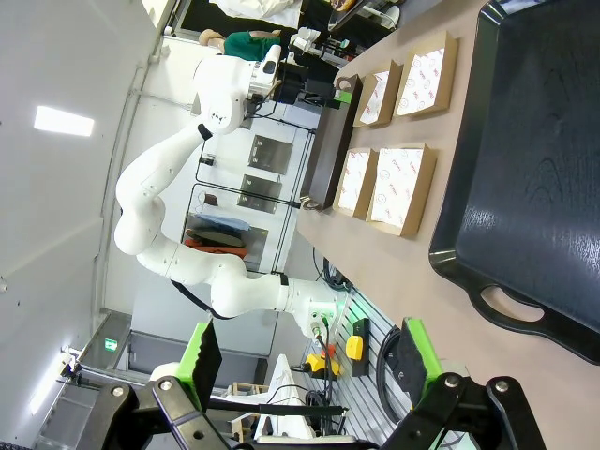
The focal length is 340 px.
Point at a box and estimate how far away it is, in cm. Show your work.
Position in the image: (405, 166)
Opposite edges: (392, 234), (410, 145)
Size in the image = √((410 − 392)² + (234 − 145)²) = 91 px
Actual size ≈ 14.7 cm
Depth = focal length × actual size / size in the image = 340 × 14.7 / 91 = 54.9 cm
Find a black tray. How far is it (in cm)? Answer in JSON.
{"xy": [517, 230], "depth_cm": 30.2}
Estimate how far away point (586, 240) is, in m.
0.220
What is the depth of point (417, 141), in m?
0.532
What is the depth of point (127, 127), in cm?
364.3
